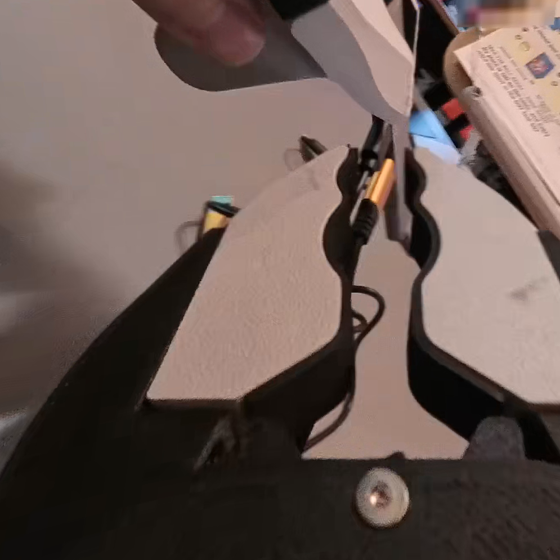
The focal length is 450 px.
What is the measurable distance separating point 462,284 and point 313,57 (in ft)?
0.208

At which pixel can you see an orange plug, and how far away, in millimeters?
(379, 187), 135 millimeters

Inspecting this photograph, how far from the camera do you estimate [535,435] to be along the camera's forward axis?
6.3cm

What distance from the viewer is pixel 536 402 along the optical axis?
62mm

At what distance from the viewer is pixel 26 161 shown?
0.639ft

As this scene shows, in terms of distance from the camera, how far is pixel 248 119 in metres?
0.306

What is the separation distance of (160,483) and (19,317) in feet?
0.413

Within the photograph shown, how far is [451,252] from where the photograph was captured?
8.5 centimetres

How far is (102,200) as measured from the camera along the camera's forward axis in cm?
20.8

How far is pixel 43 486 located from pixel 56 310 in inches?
4.77

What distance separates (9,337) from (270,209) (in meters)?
0.106

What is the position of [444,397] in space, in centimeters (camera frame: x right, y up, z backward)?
(2.7, -1.8, -7.5)

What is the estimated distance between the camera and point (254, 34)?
100mm

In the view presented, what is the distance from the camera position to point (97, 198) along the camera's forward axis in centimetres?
20.8

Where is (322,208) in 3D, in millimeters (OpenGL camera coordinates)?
(10, 16, -100)
